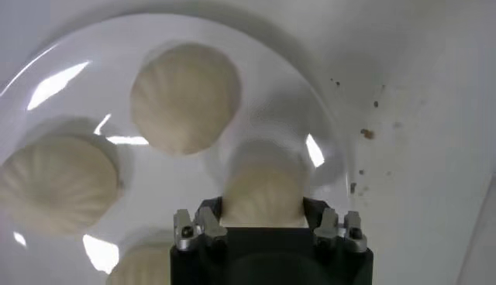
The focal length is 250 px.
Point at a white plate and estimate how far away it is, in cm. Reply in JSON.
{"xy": [66, 95], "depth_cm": 20.7}
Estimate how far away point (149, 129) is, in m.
0.208
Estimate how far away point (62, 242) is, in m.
0.237
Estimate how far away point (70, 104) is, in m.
0.210
